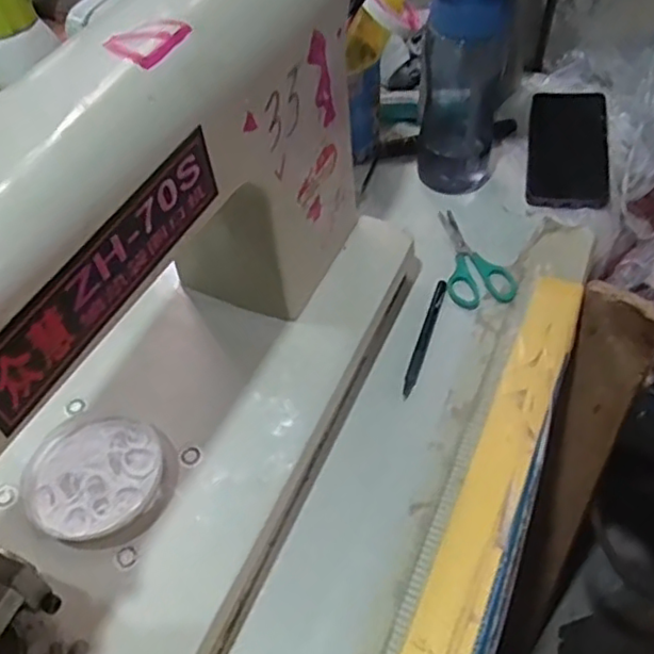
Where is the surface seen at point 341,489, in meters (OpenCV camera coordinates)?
(0.011, 0.119, 0.486)

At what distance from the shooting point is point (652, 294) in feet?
2.31

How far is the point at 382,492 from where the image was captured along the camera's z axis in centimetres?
48.6

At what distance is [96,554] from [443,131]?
0.49m

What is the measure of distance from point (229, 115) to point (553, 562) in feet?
2.36

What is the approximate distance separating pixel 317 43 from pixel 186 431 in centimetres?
27.2

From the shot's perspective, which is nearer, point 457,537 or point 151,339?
point 457,537

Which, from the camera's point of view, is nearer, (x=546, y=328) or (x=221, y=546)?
(x=221, y=546)

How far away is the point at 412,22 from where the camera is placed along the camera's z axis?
1.968ft

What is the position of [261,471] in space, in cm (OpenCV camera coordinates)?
(-4.4, 9.7, 44.5)

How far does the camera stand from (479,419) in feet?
1.70

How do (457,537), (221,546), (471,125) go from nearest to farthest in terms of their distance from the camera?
(221,546) → (457,537) → (471,125)

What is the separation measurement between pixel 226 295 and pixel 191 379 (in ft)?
0.24

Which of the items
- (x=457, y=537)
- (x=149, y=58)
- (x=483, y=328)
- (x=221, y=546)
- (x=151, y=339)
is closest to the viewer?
(x=149, y=58)

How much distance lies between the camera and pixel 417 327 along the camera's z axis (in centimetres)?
56.7

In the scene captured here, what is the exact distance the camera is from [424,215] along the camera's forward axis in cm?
66.1

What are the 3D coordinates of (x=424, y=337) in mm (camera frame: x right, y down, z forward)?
(83, 9, 561)

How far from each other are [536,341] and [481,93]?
24.3 centimetres

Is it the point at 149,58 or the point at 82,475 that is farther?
the point at 82,475

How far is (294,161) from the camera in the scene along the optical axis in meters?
0.43

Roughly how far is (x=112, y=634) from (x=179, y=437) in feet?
0.42

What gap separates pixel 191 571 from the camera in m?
0.41

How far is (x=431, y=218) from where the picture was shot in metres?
0.66
